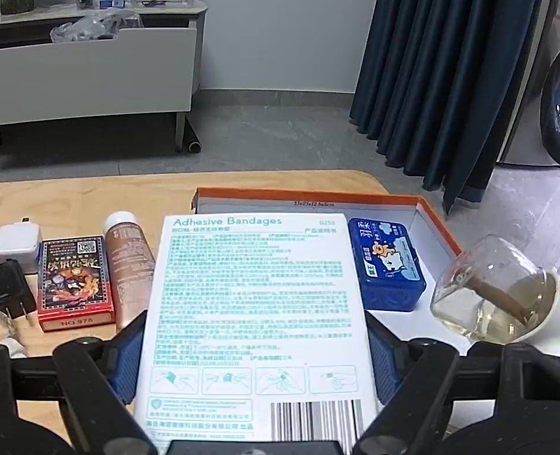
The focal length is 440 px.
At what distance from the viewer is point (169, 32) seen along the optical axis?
98.7cm

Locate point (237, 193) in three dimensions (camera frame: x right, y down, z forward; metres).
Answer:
(-0.038, -0.030, 0.390)

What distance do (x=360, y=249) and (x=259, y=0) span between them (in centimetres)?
139.4

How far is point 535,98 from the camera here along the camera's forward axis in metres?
1.518

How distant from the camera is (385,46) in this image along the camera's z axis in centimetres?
146.6

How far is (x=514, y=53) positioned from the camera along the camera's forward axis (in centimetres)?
96.2

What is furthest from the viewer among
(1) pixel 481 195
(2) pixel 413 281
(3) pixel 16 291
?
(1) pixel 481 195

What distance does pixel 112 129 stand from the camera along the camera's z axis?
1391 millimetres

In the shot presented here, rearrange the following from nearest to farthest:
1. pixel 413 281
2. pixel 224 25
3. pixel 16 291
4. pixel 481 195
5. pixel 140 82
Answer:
pixel 16 291 → pixel 413 281 → pixel 140 82 → pixel 481 195 → pixel 224 25

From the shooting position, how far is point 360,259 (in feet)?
1.186

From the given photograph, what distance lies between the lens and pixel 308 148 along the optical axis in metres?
1.512

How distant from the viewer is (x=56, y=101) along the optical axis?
0.980 m

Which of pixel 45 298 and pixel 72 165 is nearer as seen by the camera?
pixel 45 298

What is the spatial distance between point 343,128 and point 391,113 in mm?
279

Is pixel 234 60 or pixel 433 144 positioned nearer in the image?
pixel 433 144

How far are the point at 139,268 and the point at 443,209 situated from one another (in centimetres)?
116.6

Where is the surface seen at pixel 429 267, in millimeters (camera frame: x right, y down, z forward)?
(148, 40, 412)

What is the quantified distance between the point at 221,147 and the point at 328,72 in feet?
2.155

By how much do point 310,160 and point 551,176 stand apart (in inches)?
48.66

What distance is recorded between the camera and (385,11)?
4.658 ft

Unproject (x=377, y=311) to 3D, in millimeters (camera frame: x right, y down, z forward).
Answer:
(83, 71, 359)

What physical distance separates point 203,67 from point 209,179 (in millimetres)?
1232
